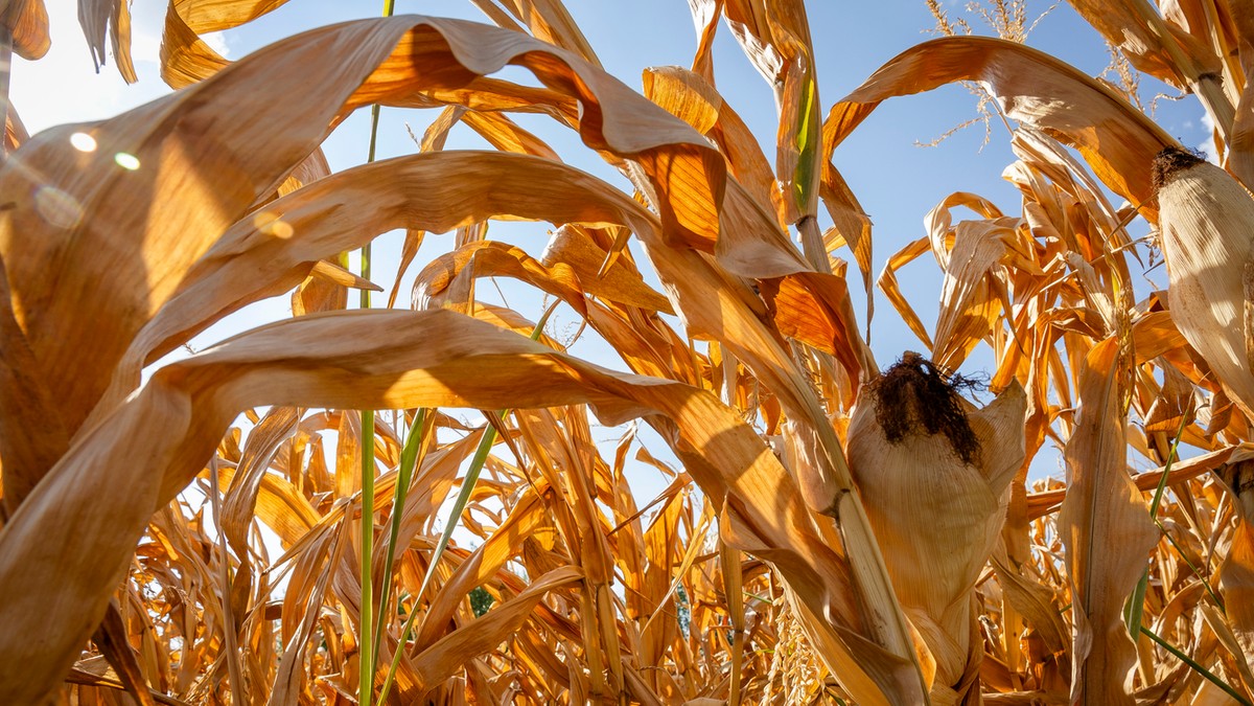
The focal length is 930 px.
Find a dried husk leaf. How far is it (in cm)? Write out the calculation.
Pixel: (1101, 531)
Edge pixels: (1104, 341), (1104, 702)
Span in the image = 702 − 341 = 361 px
Actual span ≈ 25.4 cm
Depth = focal length × actual span / span in the image = 930 × 25.4 / 361 = 65.4 cm
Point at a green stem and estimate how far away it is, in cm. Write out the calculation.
Pixel: (454, 518)
Edge pixels: (378, 699), (559, 299)
Span in the image = √((559 − 378)² + (699 − 299)²) = 439 px
Actual span ≈ 33.4 cm
Depth = focal length × actual span / span in the image = 930 × 33.4 / 439 = 70.8 cm
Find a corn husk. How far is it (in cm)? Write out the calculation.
Pixel: (935, 506)
Edge pixels: (918, 356), (955, 702)
Span in the image = √((955 − 918)² + (702 − 356)²) = 348 px
Actual span ≈ 20.2 cm
Depth = focal length × actual span / span in the image = 930 × 20.2 / 348 = 54.0 cm
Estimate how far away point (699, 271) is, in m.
0.588
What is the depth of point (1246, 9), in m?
0.738
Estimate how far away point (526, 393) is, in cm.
51.2
